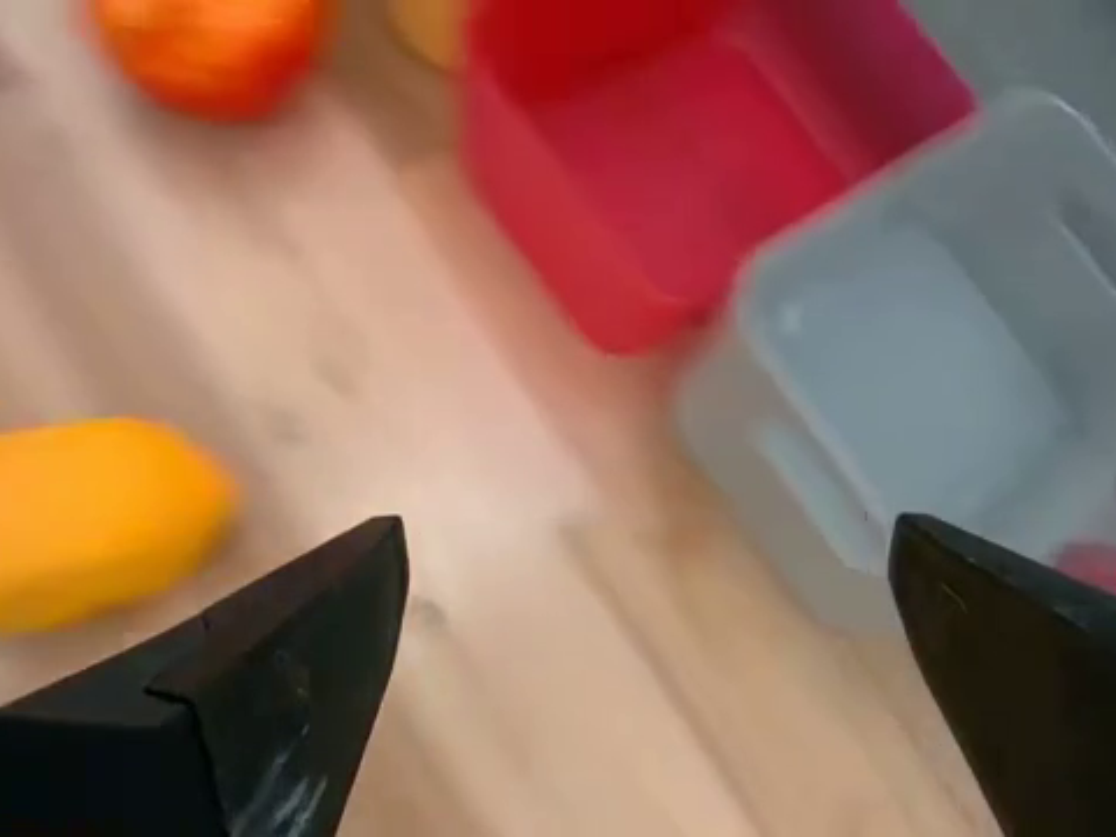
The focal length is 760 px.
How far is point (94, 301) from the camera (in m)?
0.247
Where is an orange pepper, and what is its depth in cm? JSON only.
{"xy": [59, 524], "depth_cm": 18.1}
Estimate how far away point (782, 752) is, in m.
0.264
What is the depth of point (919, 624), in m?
0.098
